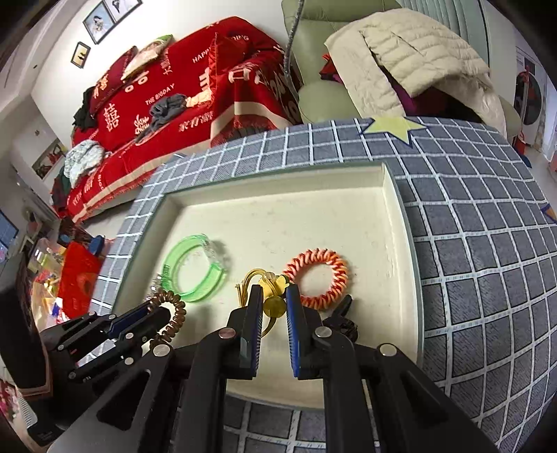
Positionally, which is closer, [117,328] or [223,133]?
[117,328]

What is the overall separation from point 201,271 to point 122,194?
62.00 inches

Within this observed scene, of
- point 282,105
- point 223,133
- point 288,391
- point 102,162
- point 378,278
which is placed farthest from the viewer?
point 102,162

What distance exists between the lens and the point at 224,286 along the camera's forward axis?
7.85 inches

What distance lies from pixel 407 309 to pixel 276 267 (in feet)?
0.388

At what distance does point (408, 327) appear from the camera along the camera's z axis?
0.392 ft

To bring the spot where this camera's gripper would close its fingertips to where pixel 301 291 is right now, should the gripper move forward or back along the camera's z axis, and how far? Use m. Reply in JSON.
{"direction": "forward", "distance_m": 0.045}

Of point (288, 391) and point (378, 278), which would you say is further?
point (378, 278)

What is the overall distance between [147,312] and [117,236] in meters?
0.250

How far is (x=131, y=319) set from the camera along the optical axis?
0.482 ft

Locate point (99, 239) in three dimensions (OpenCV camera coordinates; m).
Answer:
(-0.510, 0.003, 0.480)

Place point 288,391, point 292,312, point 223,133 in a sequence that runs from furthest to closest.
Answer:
1. point 223,133
2. point 288,391
3. point 292,312

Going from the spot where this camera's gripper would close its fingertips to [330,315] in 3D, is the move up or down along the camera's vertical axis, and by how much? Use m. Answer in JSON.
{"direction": "down", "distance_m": 0.023}

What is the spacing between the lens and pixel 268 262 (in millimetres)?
200

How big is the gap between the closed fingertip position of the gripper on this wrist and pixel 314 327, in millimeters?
49

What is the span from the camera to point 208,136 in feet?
2.851

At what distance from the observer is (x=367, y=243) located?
7.11 inches

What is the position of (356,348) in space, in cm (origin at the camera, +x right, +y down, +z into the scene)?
(3.2, 4.3, 7.1)

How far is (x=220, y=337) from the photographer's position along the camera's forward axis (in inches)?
2.91

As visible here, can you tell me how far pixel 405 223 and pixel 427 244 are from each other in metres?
0.043

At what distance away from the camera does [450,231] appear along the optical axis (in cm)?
15.6

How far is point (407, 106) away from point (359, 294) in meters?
0.502

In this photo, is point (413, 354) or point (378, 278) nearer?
point (413, 354)

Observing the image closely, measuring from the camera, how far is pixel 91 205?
1.368 meters

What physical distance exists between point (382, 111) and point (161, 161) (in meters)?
1.065

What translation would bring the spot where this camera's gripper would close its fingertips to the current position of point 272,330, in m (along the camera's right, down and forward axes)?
(-0.001, 0.038, 0.033)

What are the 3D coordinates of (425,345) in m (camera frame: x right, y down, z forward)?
(0.116, 0.081, 0.116)
